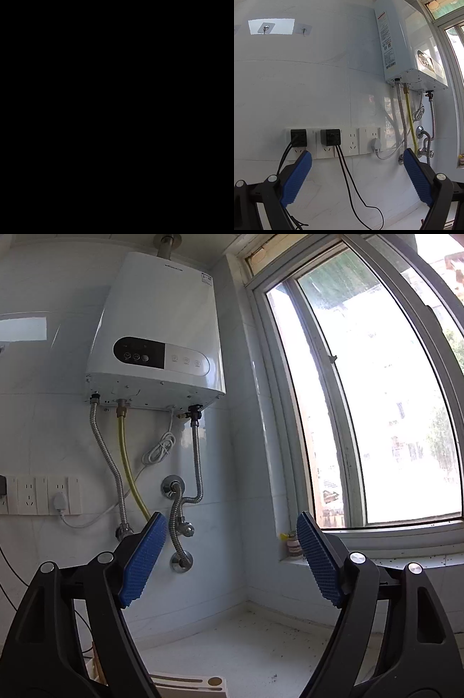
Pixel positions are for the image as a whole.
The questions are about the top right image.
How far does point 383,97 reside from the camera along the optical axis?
50.0 cm

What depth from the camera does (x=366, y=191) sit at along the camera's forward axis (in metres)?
0.416

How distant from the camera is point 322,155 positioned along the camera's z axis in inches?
14.38

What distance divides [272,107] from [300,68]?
14.8cm

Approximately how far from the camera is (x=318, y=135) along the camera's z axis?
36.4 centimetres

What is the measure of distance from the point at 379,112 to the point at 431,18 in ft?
3.380

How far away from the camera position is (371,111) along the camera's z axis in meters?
0.465

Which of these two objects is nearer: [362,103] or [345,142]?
[345,142]

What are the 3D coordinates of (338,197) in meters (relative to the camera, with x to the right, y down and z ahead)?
(-0.040, 0.277, 0.370)

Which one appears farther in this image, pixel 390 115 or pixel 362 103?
pixel 390 115

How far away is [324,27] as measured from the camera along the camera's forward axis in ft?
1.397

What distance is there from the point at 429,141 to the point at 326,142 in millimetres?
462

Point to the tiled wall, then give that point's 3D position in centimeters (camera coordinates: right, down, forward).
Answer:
[276, 92], at (-21.4, -6.6, 33.3)

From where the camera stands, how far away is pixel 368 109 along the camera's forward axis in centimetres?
46.0

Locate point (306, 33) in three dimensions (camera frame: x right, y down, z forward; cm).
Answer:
(-16.2, -30.0, 39.2)

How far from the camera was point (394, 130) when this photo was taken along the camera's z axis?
0.503 meters

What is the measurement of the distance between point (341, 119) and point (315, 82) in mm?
144

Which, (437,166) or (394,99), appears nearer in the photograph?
(394,99)
